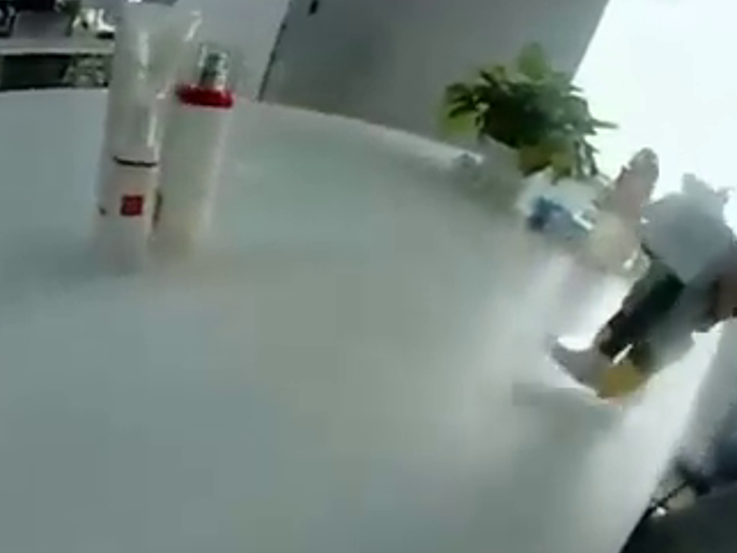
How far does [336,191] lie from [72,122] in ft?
1.412

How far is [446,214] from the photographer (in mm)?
771

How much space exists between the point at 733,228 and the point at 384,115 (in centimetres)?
282.2

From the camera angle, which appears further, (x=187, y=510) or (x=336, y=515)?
(x=336, y=515)

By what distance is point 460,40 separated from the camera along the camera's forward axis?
100.88 inches

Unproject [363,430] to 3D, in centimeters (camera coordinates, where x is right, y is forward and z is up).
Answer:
(-0.2, 26.3, -8.6)

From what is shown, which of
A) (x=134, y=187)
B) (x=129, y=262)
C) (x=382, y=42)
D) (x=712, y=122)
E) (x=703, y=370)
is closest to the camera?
(x=134, y=187)

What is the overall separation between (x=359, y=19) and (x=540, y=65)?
233.9 cm

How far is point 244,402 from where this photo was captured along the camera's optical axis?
0.249 metres

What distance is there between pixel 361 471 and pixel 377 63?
10.054ft

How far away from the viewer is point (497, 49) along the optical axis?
2438mm

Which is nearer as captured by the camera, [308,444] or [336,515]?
[336,515]

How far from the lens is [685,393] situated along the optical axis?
0.532 m

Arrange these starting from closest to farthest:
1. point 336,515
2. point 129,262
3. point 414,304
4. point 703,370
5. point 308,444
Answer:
point 336,515
point 308,444
point 129,262
point 414,304
point 703,370

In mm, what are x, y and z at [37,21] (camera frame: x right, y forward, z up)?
(-2120, 2397, 1883)

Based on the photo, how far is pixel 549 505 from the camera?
25.8 centimetres

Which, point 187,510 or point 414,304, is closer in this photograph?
point 187,510

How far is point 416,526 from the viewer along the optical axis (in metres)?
0.214

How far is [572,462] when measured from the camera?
30.7 centimetres

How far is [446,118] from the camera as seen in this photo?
3.685ft

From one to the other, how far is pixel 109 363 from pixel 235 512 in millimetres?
114

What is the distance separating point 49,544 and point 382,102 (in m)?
3.057

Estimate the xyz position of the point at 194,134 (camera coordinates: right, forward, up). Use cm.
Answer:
(-12.2, 32.7, 10.8)
